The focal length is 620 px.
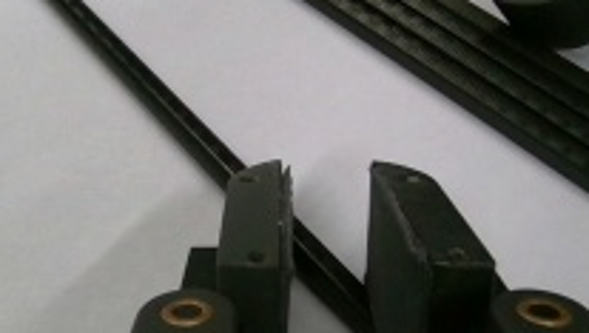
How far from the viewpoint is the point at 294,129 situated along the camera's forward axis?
12.3 centimetres

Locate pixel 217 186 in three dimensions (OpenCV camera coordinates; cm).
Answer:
(-1.4, 0.4, 11.5)

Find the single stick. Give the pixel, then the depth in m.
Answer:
[98,41], 0.127 m

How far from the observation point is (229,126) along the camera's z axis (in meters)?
0.121

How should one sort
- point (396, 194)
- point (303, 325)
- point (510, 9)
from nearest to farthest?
point (396, 194)
point (303, 325)
point (510, 9)

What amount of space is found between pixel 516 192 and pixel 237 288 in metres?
0.072

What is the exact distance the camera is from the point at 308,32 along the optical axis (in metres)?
0.134

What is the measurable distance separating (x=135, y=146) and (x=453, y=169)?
0.062m

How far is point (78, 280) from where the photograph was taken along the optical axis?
0.105 meters

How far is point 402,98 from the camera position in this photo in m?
0.129

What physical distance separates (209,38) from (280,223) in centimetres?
6.4

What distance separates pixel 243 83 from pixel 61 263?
50mm

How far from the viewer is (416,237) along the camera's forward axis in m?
0.074

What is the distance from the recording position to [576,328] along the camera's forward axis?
0.064 m

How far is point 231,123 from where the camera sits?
0.122 m

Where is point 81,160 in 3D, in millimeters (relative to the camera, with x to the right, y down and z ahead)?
(-40, -1, 115)

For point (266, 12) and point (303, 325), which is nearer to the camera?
point (303, 325)

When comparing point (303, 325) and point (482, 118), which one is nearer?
point (303, 325)
